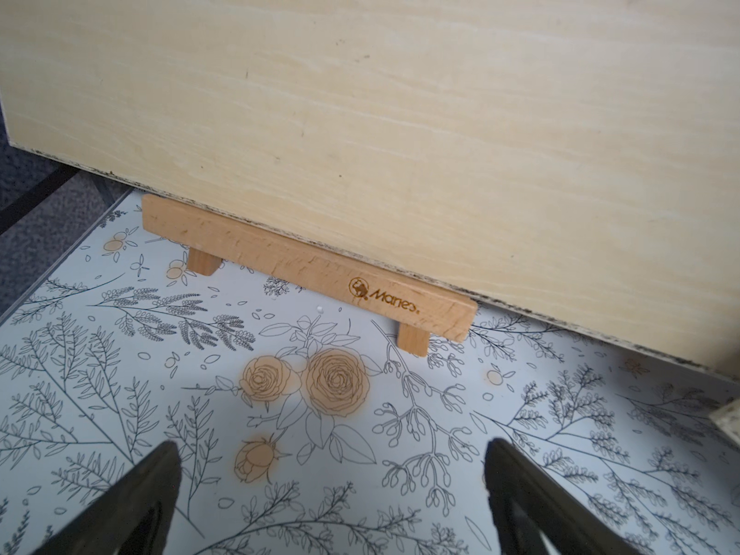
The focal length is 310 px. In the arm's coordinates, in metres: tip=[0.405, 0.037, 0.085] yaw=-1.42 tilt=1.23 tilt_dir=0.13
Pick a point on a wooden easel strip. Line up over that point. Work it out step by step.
Wooden easel strip: pixel (428, 307)
Going straight down, the gripper lands at: (321, 501)
Gap right in the image ≈ 0.049 m
Gap up in the image ≈ 0.065 m
Image right, in the arm's axes = (cos(yaw), sin(yaw)) = (cos(-1.42), sin(-1.42)) = (0.150, -0.989)
Image up, in the arm's axes = (-sin(yaw), cos(yaw)) = (0.989, 0.150)
Move = gap right · image right + gap up · image up = 0.049 · (0.150, -0.989) + 0.065 · (0.989, 0.150) = (0.072, -0.039) m
Target = tip + move = (0.405, 0.037) + (0.072, -0.039) = (0.477, -0.002) m
Distance to move = √(0.072² + (-0.039)²) = 0.082 m
Already lined up (within 0.02 m)? 0.082 ≥ 0.02, so no
